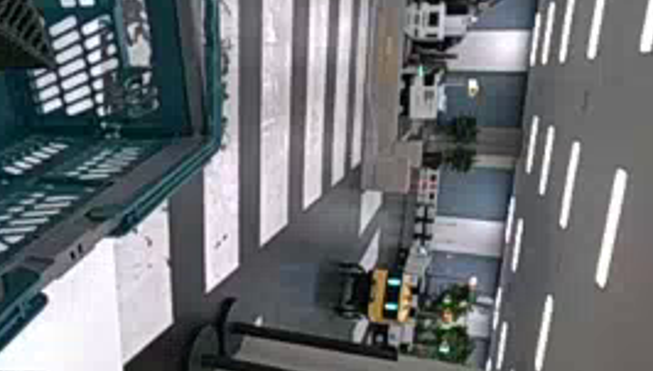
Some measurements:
For the spot at pixel column 592, row 153 versus the spot at pixel column 597, row 313, closer to the camera is the spot at pixel column 597, row 313.
A straight line from the spot at pixel column 403, row 57 to the spot at pixel column 627, row 25 would be 3.3 m long.
The camera is separated from the spot at pixel column 109, row 256 by 0.5 m.
The spot at pixel column 229, row 3 has a depth from the camera of 2.5 m.
The segment joining the spot at pixel column 597, row 313 and the spot at pixel column 109, row 256 has a length of 6.4 m.
Of the spot at pixel column 627, row 25 and the spot at pixel column 283, row 89, the one in front from the camera's view is the spot at pixel column 283, row 89.
The picture puts the spot at pixel column 403, row 57 at a depth of 9.0 m.
Measured in 3D, the distance from the spot at pixel column 229, row 3 to the spot at pixel column 283, row 89 is 0.9 m.
